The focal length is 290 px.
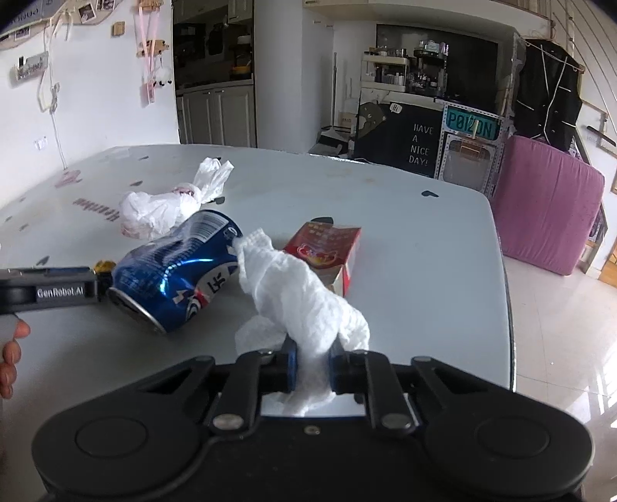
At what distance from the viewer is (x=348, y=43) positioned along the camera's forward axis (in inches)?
72.06

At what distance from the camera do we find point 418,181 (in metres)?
0.450

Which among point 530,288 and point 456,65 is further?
point 456,65

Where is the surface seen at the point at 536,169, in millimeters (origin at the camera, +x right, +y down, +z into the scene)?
(1281, -573, 1230)

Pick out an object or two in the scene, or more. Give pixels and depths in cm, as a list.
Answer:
- red carton (328, 251): 23.6 cm
- crushed blue can (177, 267): 17.5 cm
- tabletop (424, 270): 25.8 cm
- crumpled white tissue (305, 301): 11.5 cm

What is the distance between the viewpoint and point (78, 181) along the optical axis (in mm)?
530

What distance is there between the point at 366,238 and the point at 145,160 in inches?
23.83

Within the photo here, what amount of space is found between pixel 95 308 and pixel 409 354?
0.269 m

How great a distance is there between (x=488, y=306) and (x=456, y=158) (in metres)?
1.763

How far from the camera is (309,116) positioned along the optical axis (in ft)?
6.702

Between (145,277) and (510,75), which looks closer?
(145,277)

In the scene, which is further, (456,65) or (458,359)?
(456,65)

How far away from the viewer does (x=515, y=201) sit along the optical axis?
1381 millimetres

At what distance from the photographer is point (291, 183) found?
42.1 cm

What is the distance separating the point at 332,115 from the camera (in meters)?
2.268

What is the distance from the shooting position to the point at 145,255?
18.0 centimetres

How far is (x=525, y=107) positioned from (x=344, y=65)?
1.488 metres

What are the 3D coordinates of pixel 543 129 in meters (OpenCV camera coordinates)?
(1.372, -0.836, 1.163)
